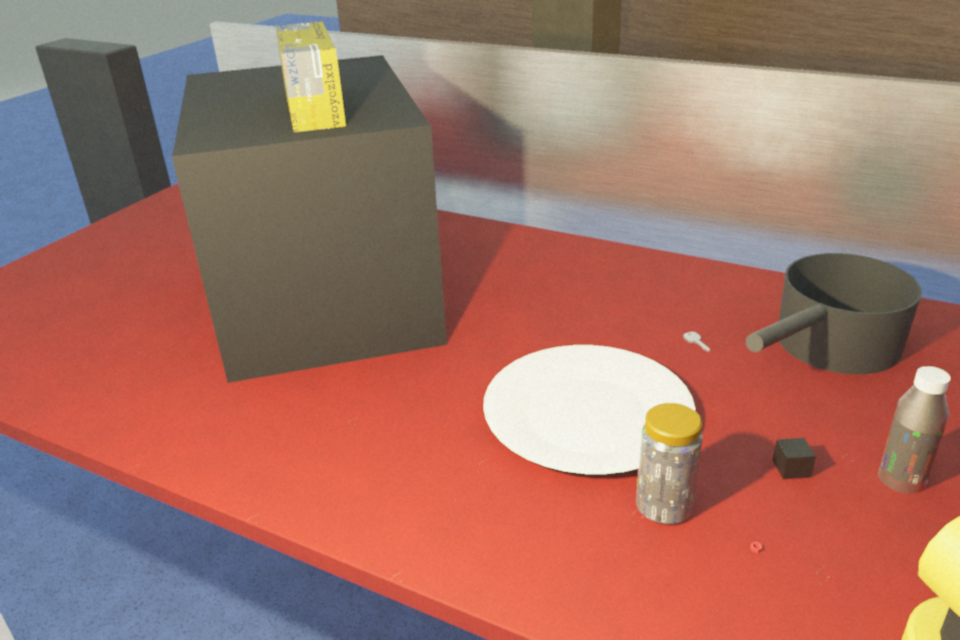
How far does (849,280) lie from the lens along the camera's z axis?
1183mm

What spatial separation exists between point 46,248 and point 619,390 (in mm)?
1103

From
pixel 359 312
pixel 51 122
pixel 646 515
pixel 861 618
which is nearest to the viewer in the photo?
pixel 861 618

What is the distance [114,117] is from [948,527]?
6.628ft

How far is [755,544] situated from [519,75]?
3.149 feet

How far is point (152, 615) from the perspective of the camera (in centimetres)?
154.9

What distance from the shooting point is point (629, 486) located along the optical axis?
917mm

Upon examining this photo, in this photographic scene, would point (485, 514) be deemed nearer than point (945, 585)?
No

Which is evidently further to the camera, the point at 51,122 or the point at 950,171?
the point at 51,122

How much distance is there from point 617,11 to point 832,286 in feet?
8.63

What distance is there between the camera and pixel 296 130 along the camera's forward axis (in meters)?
1.01

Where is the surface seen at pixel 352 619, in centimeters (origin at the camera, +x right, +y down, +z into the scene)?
(-23.8, 55.8, 152.4)

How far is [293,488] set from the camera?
93.5 centimetres

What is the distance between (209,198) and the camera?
3.233 feet

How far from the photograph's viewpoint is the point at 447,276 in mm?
1357

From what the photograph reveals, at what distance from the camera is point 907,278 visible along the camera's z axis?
1.11 metres

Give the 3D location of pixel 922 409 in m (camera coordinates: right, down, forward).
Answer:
(0.455, 0.092, 0.840)
